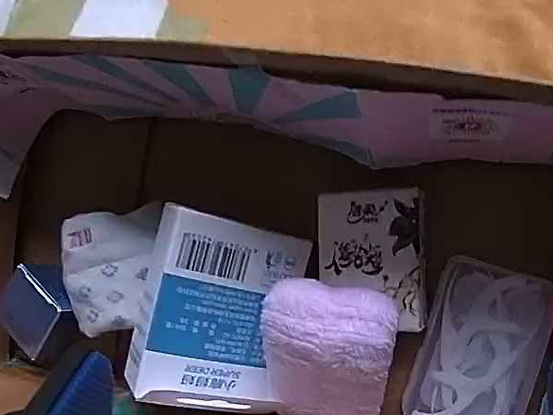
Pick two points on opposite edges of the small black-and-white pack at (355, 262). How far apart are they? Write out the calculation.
True size ≈ 4.3 cm
Opposite edges: (318, 264), (424, 260)
Size in the image = √((424 - 318)² + (264 - 260)²) = 106 px
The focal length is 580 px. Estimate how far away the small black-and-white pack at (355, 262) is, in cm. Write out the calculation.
Distance = focal length · true size / size in the image = 580 · 4.3 / 106 = 23.5 cm
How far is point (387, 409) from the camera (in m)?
0.22
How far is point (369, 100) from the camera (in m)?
0.19
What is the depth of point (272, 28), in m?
0.28
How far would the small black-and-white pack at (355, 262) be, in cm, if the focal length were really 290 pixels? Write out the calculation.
Distance = focal length · true size / size in the image = 290 · 4.3 / 106 = 11.8 cm
